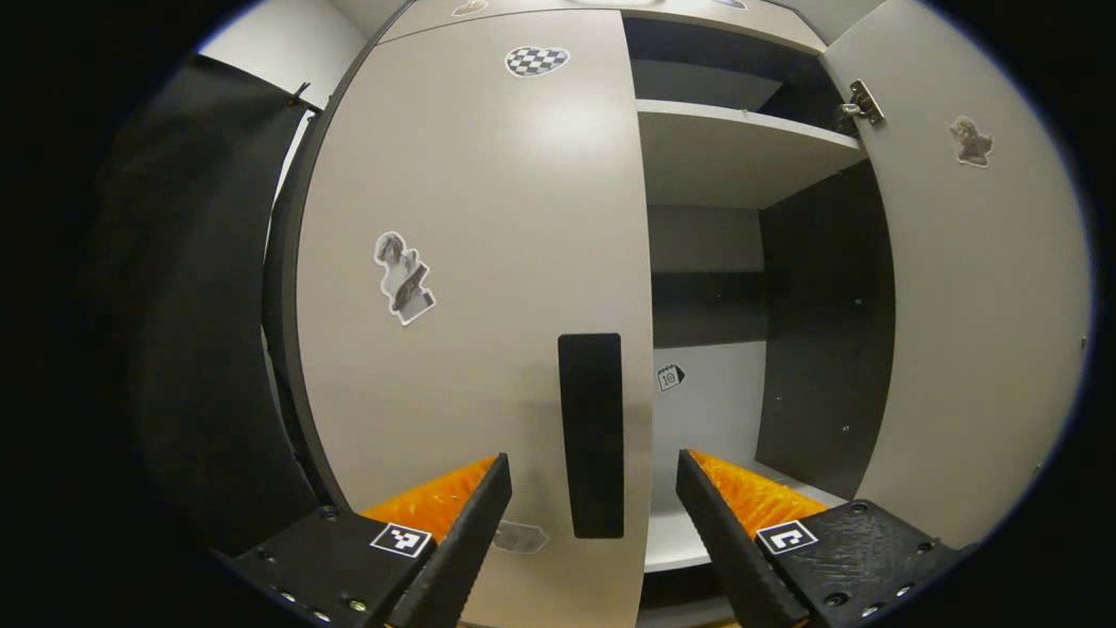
> How wide does the hand have to open to take the dark vertical handle? A rough figure will do.
Approximately 3 cm.
> At what distance from the camera does the dark vertical handle appear? A rough figure will do.
Approximately 17 cm.
> Could you work out the distance between the light shelf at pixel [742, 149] and the dark vertical handle at pixel [591, 434]? A rough figure will do.
Approximately 29 cm.
